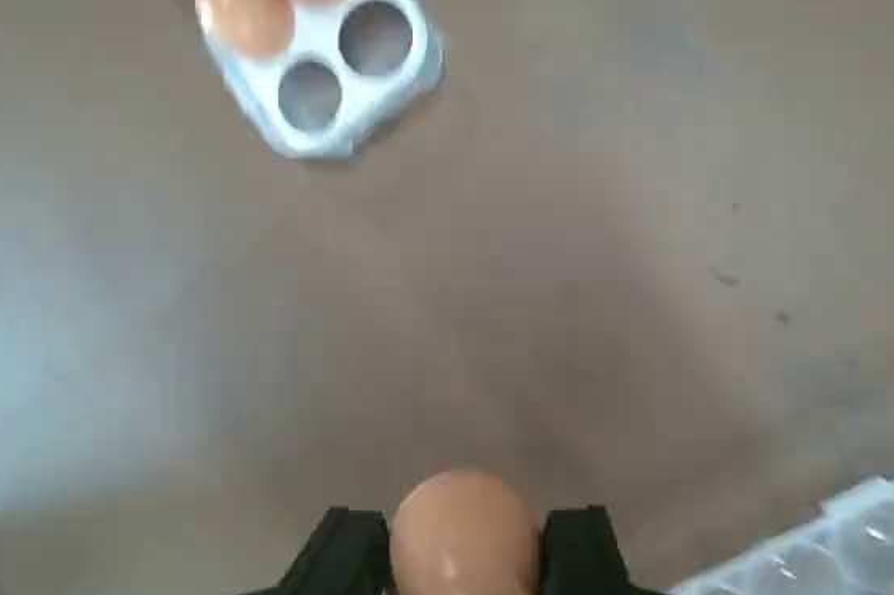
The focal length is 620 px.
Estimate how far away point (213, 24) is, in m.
0.293
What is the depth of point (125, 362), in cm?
40.7
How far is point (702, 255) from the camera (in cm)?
31.8
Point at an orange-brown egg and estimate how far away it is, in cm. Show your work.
Location: (466, 563)
Endpoints: (391, 573), (535, 570)
Apparent span = sqrt((535 - 391)**2 + (573 - 570)**2) = 144 px
True span ~ 3.0 cm
Distance = focal length * true span / apparent span = 620 * 3.0 / 144 = 12.9 cm
